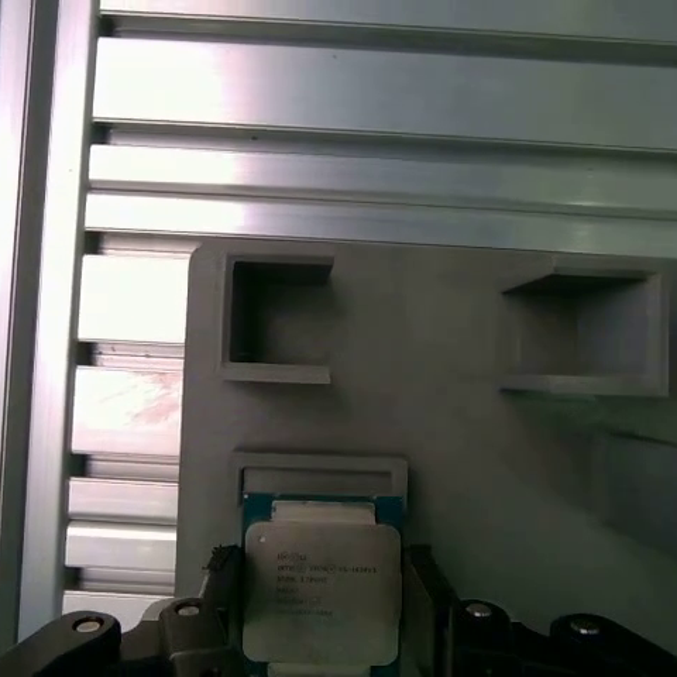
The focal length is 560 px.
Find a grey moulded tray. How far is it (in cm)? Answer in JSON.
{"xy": [588, 327], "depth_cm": 18.3}
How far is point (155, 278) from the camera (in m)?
0.200
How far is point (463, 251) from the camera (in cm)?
19.4
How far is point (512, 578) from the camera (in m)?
0.190
